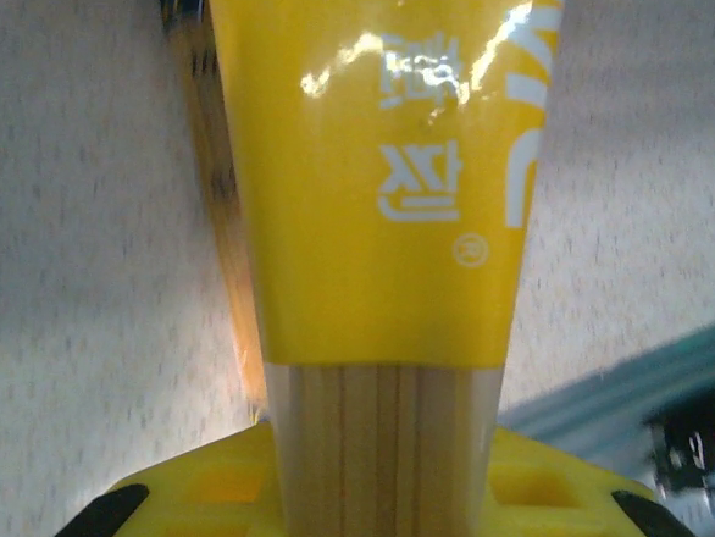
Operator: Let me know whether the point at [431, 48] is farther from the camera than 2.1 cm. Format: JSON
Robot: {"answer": true}
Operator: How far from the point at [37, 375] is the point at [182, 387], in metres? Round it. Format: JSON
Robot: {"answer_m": 0.07}
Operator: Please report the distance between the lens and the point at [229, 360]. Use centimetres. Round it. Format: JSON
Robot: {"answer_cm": 26}
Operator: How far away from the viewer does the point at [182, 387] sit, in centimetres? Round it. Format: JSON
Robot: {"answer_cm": 25}
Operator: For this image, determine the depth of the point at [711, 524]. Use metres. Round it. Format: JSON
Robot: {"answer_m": 0.41}
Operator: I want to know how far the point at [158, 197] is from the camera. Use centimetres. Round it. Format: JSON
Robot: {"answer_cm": 25}
